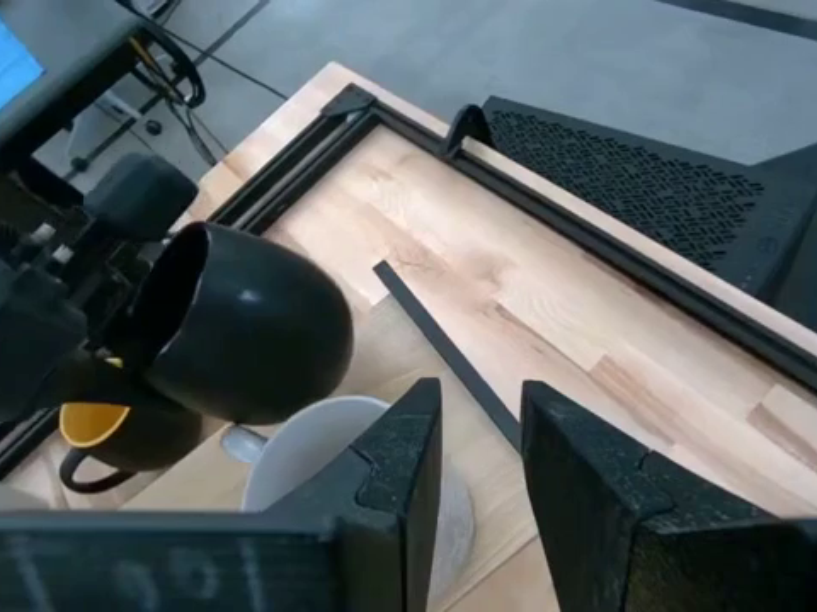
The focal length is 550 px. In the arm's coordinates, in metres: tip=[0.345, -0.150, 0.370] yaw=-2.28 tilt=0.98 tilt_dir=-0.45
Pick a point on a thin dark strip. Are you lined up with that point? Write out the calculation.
Thin dark strip: at (448, 356)
Spot straight below the gripper: (623, 593)
Gap right in the image ≈ -0.069 m
Gap up in the image ≈ 0.114 m
Image right, in the arm's axes = (cos(yaw), sin(yaw)) = (cos(-2.28), sin(-2.28)) = (-0.651, -0.759)
Image up, in the arm's axes = (-sin(yaw), cos(yaw)) = (0.759, -0.651)
Move = gap right * image right + gap up * image up = -0.069 * (-0.651, -0.759) + 0.114 * (0.759, -0.651) = (0.131, -0.022) m
Target = tip + move = (0.345, -0.150) + (0.131, -0.022) = (0.476, -0.172) m
Length of the move = sqrt(0.131^2 + (-0.022)^2) = 0.133 m
Lined up (within 0.02 m)? 0.133 >= 0.02, so no
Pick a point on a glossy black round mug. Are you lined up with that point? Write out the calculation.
Glossy black round mug: at (237, 345)
Spot straight below the gripper: (623, 593)
Gap right in the image ≈ -0.144 m
Gap up in the image ≈ 0.085 m
Image right, in the arm's axes = (cos(yaw), sin(yaw)) = (cos(-2.28), sin(-2.28)) = (-0.651, -0.759)
Image up, in the arm's axes = (-sin(yaw), cos(yaw)) = (0.759, -0.651)
Move = gap right * image right + gap up * image up = -0.144 * (-0.651, -0.759) + 0.085 * (0.759, -0.651) = (0.158, 0.054) m
Target = tip + move = (0.345, -0.150) + (0.158, 0.054) = (0.503, -0.096) m
Length of the move = sqrt(0.158^2 + 0.054^2) = 0.167 m
Lined up (within 0.02 m)? 0.167 >= 0.02, so no
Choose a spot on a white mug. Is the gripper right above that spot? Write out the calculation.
White mug: at (315, 434)
Spot straight below the gripper: (623, 593)
Gap right in the image ≈ -0.125 m
Gap up in the image ≈ 0.055 m
Image right, in the arm's axes = (cos(yaw), sin(yaw)) = (cos(-2.28), sin(-2.28)) = (-0.651, -0.759)
Image up, in the arm's axes = (-sin(yaw), cos(yaw)) = (0.759, -0.651)
Move = gap right * image right + gap up * image up = -0.125 * (-0.651, -0.759) + 0.055 * (0.759, -0.651) = (0.123, 0.059) m
Target = tip + move = (0.345, -0.150) + (0.123, 0.059) = (0.468, -0.091) m
Length of the move = sqrt(0.123^2 + 0.059^2) = 0.136 m
Lined up (within 0.02 m)? 0.136 >= 0.02, so no
